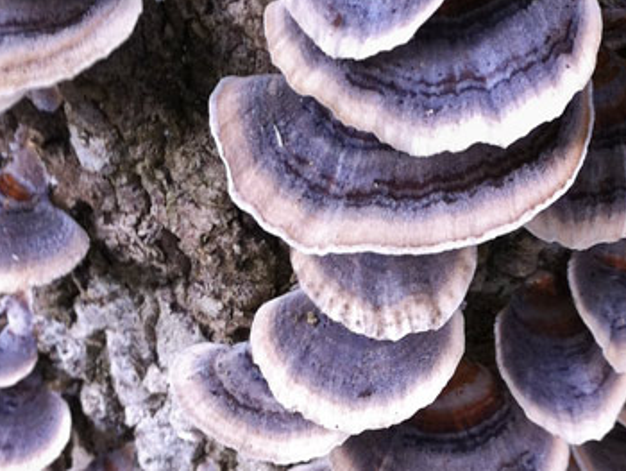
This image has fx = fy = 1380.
Between pixel [228, 59] and the small fungus cap at pixel [381, 179], what's the distance?
[A] 23 millimeters
[B] 78 millimeters
[C] 42 millimeters

C

Find the real distance, not the image one, between pixel [181, 253] and the fungus overlapping layer at pixel [462, 56].
[A] 291 millimeters
[B] 154 millimeters
[C] 81 millimeters

C

From the camera's viewpoint, is the fungus overlapping layer at pixel [462, 56] closer in than pixel [43, 187]?
[A] Yes
[B] No

A

Say the depth of the small fungus cap at pixel [381, 179].
[A] 47 millimeters
[B] 99 millimeters
[C] 205 millimeters

C

Estimate how far from the lens pixel [228, 59] is.
[A] 407 millimeters
[B] 231 millimeters

B

i need the depth for pixel [49, 31]
[A] 399 millimeters
[B] 204 millimeters
[C] 105 millimeters

B

distance pixel [49, 31] and pixel [43, 187]
[A] 48 millimeters
[B] 33 millimeters
[C] 107 millimeters
[D] 72 millimeters

A

Where along the depth axis is pixel [181, 253], counting from the camera?
[A] 252 millimeters
[B] 169 millimeters

A

